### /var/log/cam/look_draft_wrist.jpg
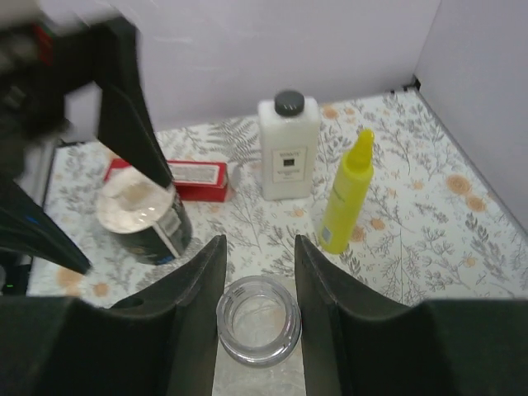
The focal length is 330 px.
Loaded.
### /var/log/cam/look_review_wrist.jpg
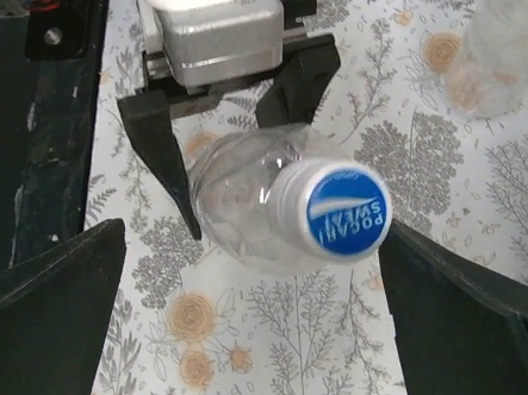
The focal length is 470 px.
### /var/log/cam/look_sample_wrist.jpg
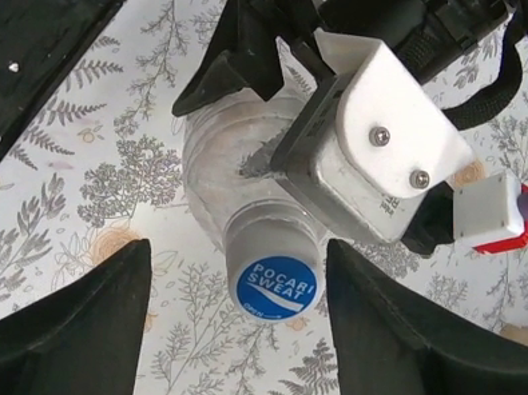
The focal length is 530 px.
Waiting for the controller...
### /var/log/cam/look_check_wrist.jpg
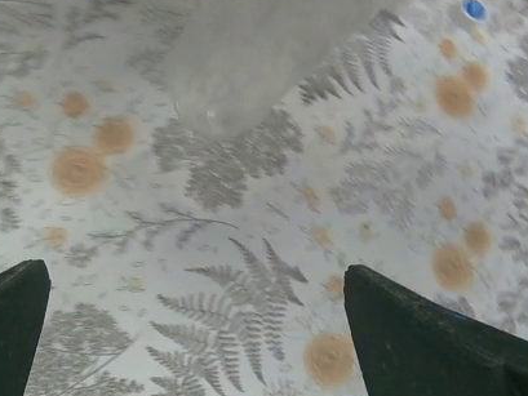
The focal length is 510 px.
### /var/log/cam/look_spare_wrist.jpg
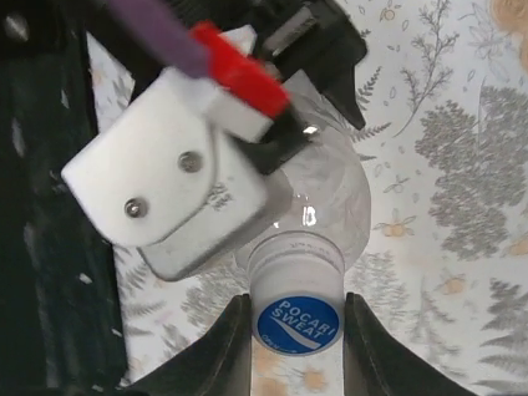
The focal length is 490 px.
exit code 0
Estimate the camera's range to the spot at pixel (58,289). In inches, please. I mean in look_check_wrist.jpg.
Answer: About 13.2 inches
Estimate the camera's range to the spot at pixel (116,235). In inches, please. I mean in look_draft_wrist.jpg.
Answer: About 14.9 inches
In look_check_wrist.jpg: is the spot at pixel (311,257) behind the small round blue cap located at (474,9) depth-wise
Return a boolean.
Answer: False
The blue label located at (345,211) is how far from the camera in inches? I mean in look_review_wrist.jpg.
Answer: About 5.2 inches
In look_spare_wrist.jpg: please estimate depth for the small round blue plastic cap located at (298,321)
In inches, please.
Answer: About 5.0 inches
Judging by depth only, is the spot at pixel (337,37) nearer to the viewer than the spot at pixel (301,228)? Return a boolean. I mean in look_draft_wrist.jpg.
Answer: False
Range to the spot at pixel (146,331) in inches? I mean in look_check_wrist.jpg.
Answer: About 13.7 inches
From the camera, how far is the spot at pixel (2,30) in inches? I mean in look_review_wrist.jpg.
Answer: About 19.6 inches
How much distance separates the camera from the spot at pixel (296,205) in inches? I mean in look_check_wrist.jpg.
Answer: About 16.7 inches
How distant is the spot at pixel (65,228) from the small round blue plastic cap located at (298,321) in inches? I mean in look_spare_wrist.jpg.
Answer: About 13.5 inches
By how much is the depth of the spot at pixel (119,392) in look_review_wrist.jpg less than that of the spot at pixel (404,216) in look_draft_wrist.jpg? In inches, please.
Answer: 3.5 inches
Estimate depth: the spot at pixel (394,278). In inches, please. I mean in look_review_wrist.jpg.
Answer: About 5.3 inches
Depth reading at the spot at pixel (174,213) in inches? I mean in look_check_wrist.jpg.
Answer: About 15.1 inches
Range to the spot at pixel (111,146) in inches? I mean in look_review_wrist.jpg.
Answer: About 17.7 inches
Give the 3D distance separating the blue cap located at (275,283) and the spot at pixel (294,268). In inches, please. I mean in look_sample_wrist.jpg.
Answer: About 0.3 inches
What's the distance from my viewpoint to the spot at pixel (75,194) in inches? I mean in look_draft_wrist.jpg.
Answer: About 20.9 inches
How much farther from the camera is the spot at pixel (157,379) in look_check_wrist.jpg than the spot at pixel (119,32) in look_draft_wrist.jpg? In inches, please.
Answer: 5.5 inches
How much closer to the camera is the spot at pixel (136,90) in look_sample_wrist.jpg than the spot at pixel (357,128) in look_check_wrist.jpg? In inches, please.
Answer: 3.1 inches
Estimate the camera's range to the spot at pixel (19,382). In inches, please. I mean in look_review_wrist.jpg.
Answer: About 3.4 inches
